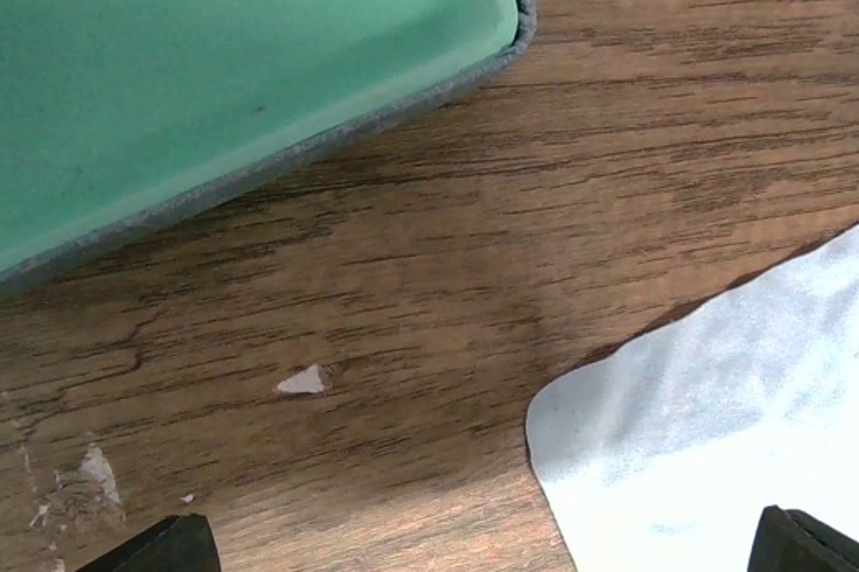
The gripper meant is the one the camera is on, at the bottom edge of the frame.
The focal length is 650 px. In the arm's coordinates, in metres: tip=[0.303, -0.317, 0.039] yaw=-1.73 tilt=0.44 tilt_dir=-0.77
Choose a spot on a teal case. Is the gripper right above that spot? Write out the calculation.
Teal case: at (195, 46)
Where the gripper would land: (445, 485)
Offset right in the image: about -0.041 m
Offset up in the image: about 0.078 m
Image right, in the arm's axes = (cos(yaw), sin(yaw)) = (cos(-1.73), sin(-1.73)) = (-0.159, -0.987)
Image up, in the arm's axes = (-sin(yaw), cos(yaw)) = (0.987, -0.159)
Move = offset right * image right + offset up * image up = -0.041 * (-0.159, -0.987) + 0.078 * (0.987, -0.159) = (0.084, 0.028) m
Target = tip + move = (0.303, -0.317) + (0.084, 0.028) = (0.387, -0.289) m
Distance to move = sqrt(0.084^2 + 0.028^2) = 0.089 m
Lined up (within 0.02 m)? 0.089 >= 0.02, so no
